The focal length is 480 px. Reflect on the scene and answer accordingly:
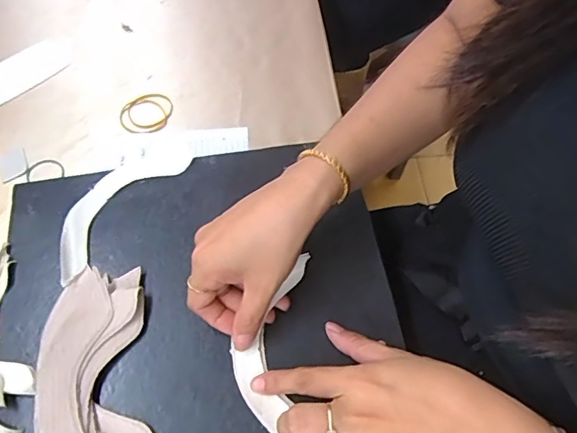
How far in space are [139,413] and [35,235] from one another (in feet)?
0.570

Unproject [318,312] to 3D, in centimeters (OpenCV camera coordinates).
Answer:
(2.4, 7.6, 38.1)

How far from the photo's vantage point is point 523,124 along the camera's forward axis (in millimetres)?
236

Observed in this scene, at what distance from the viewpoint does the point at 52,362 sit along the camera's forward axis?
332mm

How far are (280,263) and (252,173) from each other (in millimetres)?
137

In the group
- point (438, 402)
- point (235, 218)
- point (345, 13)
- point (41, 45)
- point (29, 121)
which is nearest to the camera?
point (438, 402)

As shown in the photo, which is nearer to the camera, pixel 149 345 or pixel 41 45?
pixel 149 345

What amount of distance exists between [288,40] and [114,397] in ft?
1.331

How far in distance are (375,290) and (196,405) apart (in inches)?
6.43

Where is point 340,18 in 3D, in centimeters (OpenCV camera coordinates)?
(8.0, -30.9, 75.3)

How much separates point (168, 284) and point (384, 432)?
194 millimetres

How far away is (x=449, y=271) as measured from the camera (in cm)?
41.2

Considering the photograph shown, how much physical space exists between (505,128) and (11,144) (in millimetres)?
444

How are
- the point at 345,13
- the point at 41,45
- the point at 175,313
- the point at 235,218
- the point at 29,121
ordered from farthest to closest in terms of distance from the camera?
the point at 345,13 > the point at 41,45 > the point at 29,121 > the point at 175,313 > the point at 235,218

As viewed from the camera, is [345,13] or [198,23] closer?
[198,23]

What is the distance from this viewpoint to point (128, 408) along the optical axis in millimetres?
339

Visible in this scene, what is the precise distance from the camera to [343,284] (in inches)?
15.45

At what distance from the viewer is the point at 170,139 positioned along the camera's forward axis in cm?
47.5

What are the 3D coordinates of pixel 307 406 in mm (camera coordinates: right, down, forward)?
(12, 118, 296)

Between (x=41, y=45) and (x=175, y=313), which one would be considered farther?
(x=41, y=45)

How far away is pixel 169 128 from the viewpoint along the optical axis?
0.483 meters

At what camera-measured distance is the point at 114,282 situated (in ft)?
1.221

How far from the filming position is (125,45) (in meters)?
0.537
